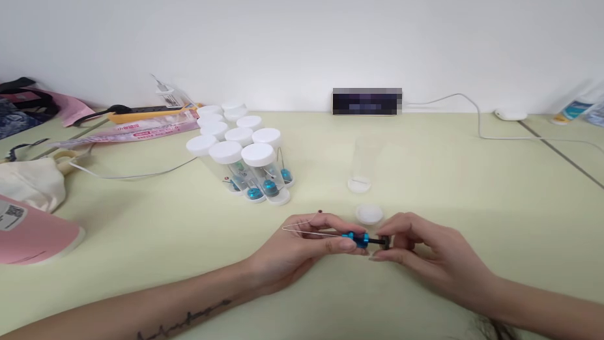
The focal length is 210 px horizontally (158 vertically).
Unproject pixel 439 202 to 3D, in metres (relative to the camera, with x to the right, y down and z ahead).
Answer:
(0.210, 0.067, 0.304)

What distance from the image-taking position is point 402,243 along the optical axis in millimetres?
218

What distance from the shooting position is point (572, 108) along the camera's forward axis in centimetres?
35.6

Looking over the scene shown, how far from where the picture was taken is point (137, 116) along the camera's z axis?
0.537m

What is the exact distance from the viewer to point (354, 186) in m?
0.317

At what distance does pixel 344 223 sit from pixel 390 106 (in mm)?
361

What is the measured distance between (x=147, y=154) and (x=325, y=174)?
1.239 ft

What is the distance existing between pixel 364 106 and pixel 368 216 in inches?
12.56

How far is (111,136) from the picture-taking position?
464 millimetres

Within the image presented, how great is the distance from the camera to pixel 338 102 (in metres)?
0.441

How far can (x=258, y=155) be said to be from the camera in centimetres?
21.7

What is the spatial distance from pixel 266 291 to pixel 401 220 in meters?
0.161

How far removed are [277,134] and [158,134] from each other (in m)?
0.385

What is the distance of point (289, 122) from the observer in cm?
43.2

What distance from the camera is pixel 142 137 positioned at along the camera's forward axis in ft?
1.570

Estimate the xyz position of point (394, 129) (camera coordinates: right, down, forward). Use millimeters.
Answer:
(186, -107, 390)

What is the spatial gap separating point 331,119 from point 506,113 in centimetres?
39.3

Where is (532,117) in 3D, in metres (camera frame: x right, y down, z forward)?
(0.518, -0.156, 0.411)
